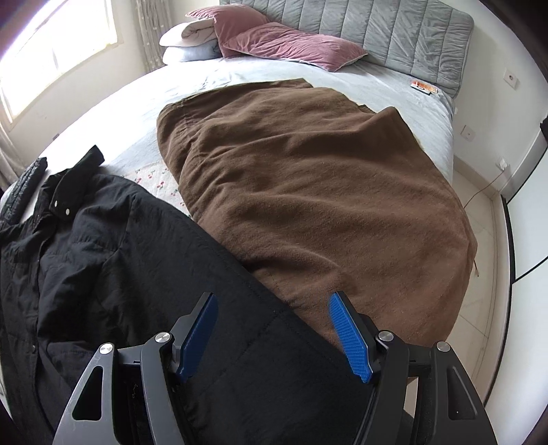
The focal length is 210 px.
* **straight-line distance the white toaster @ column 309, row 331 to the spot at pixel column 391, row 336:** no white toaster in view
* **direct distance the spot at pixel column 276, row 106–the spot at pixel column 233, row 227:** 0.257 metres
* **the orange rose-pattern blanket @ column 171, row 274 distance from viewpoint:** orange rose-pattern blanket not found
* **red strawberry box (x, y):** not visible
